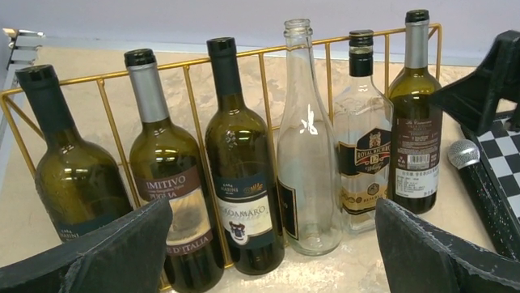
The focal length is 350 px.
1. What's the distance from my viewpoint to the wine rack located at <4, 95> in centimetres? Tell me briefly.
Roughly 31.5 centimeters from the viewpoint.
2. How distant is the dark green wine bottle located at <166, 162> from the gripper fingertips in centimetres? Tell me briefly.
The gap is 23.7 centimeters.
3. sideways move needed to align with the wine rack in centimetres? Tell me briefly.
Estimate: 25.5 centimeters left.
